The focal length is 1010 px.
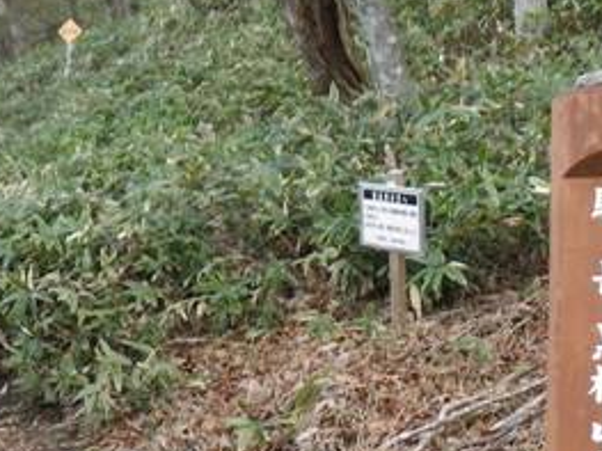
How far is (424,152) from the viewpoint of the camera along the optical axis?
18.8ft

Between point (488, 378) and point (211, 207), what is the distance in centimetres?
223

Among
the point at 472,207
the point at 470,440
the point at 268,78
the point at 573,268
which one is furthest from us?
the point at 268,78

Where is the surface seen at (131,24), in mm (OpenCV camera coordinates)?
(-2673, -3139, 16037)

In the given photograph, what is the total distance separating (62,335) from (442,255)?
218cm

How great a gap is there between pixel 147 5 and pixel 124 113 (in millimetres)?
6639

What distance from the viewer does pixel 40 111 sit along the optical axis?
44.6ft

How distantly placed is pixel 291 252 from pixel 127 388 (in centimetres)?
125

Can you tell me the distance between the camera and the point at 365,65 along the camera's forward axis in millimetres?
8083

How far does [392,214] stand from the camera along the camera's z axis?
476 centimetres

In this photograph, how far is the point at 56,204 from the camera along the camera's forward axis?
6300mm

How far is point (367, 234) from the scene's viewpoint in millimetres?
4888

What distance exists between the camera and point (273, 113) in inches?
335

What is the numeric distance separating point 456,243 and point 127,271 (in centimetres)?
189

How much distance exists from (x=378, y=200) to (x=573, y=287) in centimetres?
231

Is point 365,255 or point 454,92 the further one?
point 454,92

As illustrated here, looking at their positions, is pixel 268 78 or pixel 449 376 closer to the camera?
pixel 449 376

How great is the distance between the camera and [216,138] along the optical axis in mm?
7281

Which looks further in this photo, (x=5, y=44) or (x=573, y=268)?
(x=5, y=44)

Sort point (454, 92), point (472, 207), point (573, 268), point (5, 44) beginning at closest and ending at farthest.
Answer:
point (573, 268) < point (472, 207) < point (454, 92) < point (5, 44)

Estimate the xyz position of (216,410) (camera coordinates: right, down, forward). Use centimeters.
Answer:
(-42, 93, 497)

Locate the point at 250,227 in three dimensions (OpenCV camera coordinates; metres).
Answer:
(-0.30, 0.02, 5.91)

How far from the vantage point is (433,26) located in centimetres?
1025
